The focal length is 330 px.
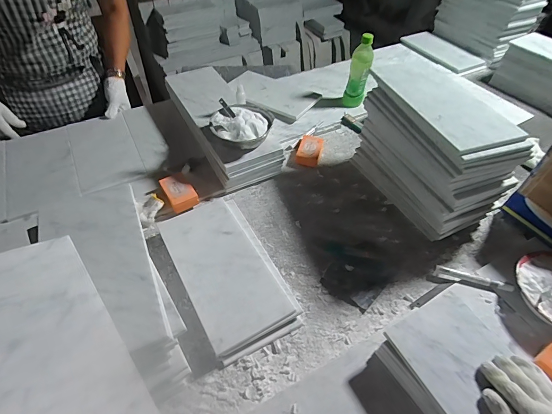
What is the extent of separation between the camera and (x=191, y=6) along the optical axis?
1.939 meters

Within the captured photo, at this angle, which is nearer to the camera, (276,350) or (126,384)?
(126,384)

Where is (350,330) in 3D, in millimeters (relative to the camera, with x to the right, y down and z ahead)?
(132, 221, 588)

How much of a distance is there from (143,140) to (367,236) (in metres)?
0.641

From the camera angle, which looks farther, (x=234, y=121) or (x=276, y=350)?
(x=234, y=121)

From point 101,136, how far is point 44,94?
210mm

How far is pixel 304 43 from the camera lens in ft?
7.458

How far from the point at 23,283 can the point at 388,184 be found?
0.715m

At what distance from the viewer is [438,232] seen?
27.14 inches

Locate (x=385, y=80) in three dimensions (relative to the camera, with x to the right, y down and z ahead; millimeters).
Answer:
(236, -272, 712)

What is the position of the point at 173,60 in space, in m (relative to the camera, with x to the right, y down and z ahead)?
(-0.590, -0.847, 1.906)

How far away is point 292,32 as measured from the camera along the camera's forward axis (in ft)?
7.392

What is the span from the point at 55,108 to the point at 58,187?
33.4 centimetres

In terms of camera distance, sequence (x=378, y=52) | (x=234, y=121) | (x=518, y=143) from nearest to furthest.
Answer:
(x=518, y=143), (x=234, y=121), (x=378, y=52)

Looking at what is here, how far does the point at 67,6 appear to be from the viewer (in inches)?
32.54

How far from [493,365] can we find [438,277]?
0.713 ft

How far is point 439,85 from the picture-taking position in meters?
0.711

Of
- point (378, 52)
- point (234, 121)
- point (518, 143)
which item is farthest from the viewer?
point (378, 52)

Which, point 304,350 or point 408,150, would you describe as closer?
point 304,350

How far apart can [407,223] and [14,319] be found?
0.715 m

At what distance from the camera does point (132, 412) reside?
1.109 ft

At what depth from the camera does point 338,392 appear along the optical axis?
0.508 meters

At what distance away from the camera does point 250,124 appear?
0.773m
